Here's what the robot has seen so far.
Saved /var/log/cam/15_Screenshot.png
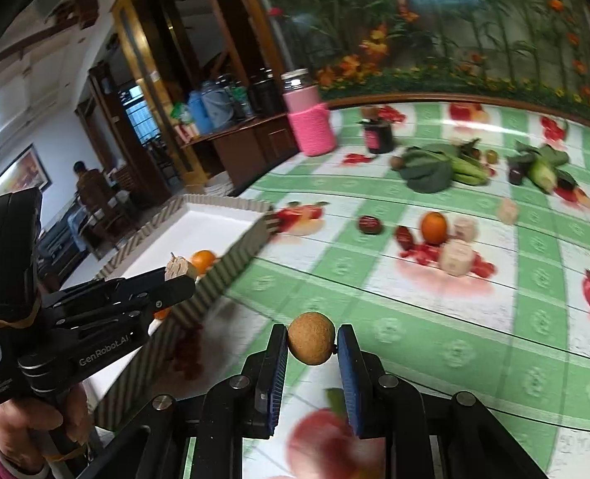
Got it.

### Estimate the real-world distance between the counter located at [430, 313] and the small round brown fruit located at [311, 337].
Somewhere around 120 mm.

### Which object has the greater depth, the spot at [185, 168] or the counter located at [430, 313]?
The spot at [185, 168], by depth.

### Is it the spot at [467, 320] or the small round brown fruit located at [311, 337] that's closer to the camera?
Looks like the small round brown fruit located at [311, 337].

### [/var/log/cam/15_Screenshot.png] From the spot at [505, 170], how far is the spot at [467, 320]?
I'd say 296 mm.

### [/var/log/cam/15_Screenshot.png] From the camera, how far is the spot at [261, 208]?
332 mm or so.

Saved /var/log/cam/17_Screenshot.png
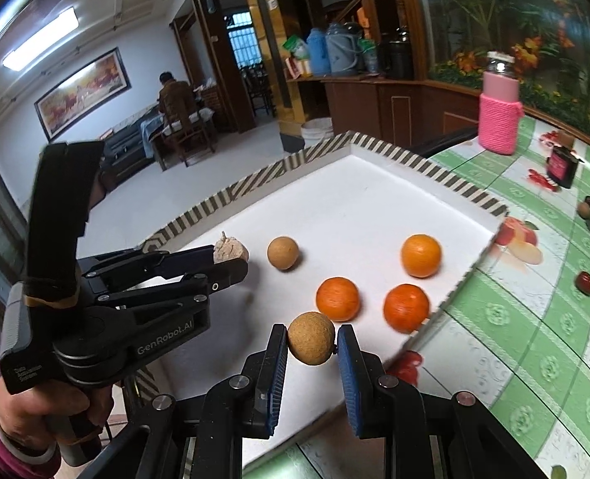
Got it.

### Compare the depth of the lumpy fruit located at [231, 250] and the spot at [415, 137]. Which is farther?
The spot at [415, 137] is the farther one.

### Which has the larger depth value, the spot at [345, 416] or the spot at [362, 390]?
My answer is the spot at [345, 416].

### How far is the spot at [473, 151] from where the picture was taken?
344 mm from the camera.

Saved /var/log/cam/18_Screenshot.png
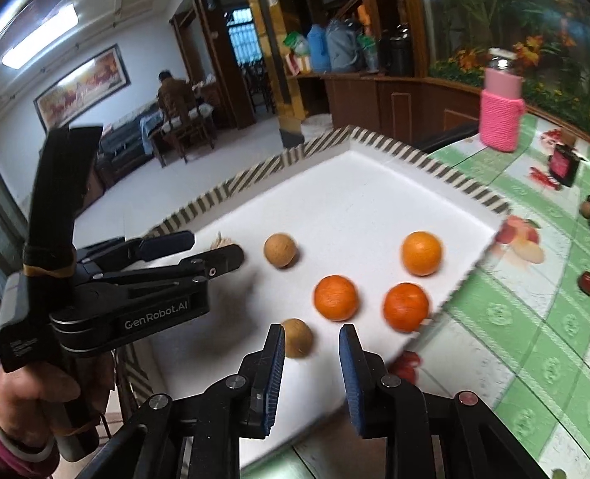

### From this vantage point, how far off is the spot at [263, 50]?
It's 1777 mm away.

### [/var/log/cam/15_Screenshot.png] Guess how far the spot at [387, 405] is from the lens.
Its depth is about 64 mm.

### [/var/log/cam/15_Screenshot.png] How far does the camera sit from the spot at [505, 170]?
Approximately 292 mm.

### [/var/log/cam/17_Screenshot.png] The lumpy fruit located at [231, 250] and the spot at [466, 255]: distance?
202 mm

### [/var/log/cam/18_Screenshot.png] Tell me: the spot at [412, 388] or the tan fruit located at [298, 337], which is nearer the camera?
The spot at [412, 388] is closer to the camera.

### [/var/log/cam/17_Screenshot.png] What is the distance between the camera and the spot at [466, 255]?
Around 192 mm.

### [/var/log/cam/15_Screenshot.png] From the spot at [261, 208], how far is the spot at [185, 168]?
Just about 2171 mm.

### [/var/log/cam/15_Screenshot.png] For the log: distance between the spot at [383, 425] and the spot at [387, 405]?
Roughly 7 mm.

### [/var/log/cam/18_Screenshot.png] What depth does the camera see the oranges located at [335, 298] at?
Around 158 mm.

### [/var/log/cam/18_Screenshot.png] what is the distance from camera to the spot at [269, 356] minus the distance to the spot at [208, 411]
by 31 mm

